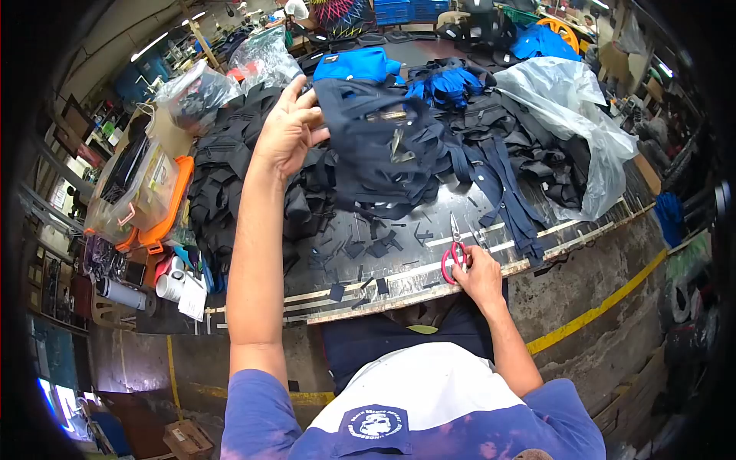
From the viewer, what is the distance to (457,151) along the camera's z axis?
59.0 centimetres

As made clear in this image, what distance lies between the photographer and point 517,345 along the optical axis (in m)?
0.362

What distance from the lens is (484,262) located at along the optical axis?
44.5 centimetres

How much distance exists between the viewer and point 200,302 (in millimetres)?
568

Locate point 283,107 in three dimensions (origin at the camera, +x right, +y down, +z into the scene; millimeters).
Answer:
(-123, -183, 270)

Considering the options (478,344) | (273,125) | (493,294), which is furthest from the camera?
(478,344)

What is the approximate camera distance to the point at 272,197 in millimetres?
280

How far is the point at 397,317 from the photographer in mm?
1143

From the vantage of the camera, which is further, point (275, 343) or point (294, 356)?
point (294, 356)

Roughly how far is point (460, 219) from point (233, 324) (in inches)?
21.92

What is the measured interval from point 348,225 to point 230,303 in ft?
1.295

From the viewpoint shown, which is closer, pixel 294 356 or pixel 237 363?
pixel 237 363

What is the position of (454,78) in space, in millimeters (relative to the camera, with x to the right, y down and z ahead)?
(291, -568, 642)

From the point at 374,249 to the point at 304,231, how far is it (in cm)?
18.5

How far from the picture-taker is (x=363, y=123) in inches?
12.64

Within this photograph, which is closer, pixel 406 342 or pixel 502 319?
pixel 502 319

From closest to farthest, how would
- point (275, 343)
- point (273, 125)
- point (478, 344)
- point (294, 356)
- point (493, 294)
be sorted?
point (273, 125) → point (275, 343) → point (493, 294) → point (478, 344) → point (294, 356)

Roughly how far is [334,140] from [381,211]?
198 mm

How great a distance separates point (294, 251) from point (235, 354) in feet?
1.126

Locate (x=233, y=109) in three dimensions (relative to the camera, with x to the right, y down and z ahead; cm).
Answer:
(-46.1, -43.7, 59.0)

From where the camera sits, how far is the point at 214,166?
1.602ft

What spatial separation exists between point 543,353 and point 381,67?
1581 millimetres

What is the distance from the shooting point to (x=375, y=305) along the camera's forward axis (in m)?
0.531
